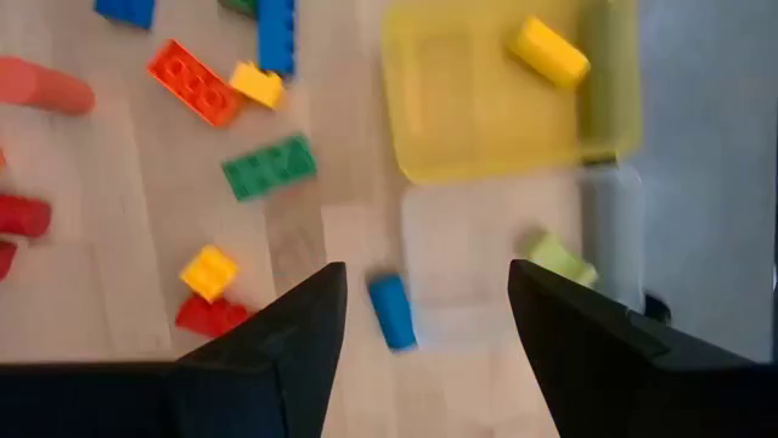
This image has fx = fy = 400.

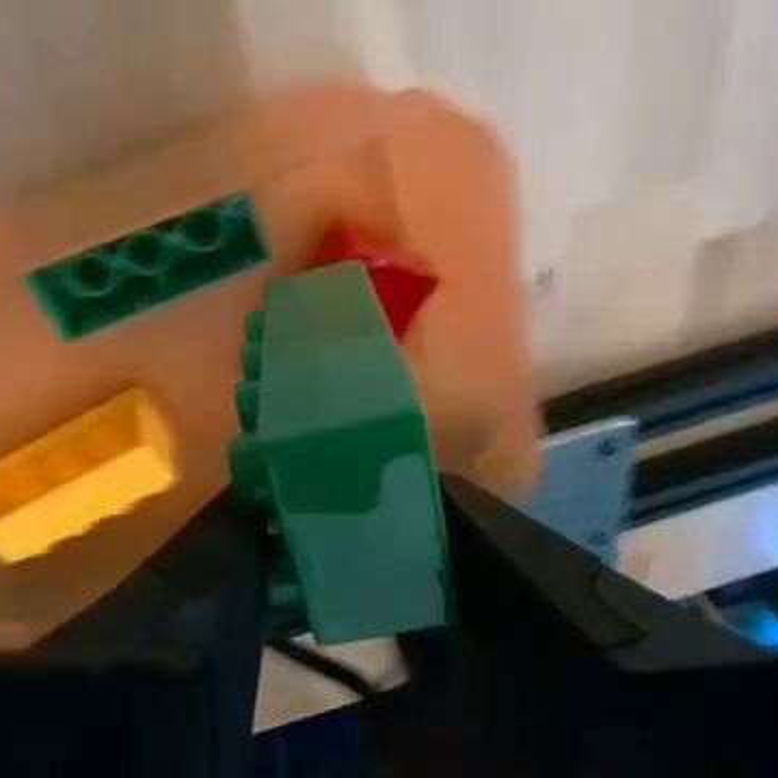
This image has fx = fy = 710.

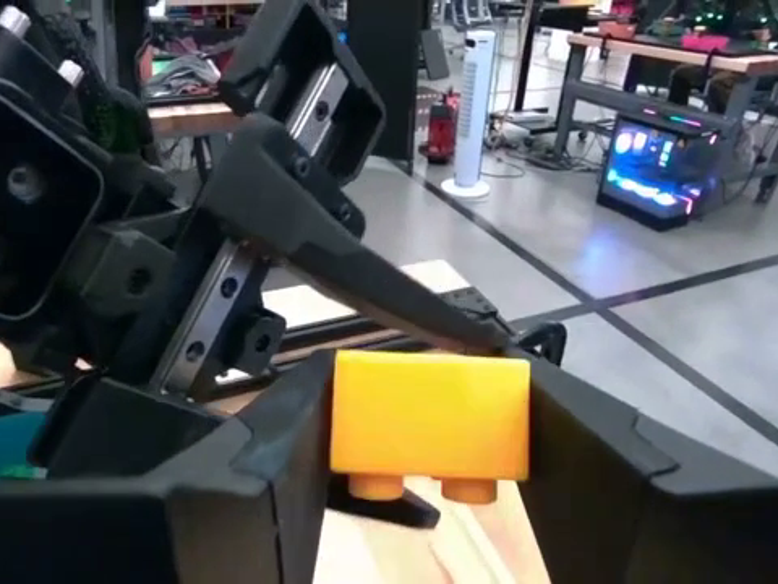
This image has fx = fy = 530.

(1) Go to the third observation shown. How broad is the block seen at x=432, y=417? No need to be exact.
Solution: 20 millimetres.
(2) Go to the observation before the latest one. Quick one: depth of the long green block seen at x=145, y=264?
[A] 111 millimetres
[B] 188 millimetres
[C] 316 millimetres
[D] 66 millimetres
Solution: B
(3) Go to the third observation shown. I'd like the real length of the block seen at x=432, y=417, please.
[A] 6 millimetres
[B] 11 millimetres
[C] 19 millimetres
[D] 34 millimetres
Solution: D
